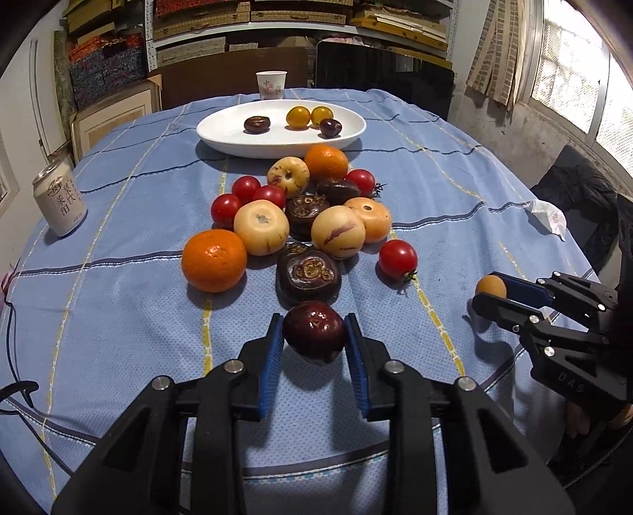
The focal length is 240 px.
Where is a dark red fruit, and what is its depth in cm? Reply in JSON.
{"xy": [315, 329], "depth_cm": 10.4}
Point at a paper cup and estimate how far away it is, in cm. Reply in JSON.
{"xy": [271, 84], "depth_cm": 44.7}
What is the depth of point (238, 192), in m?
0.209
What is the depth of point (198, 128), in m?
0.285
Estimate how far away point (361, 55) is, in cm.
196.9
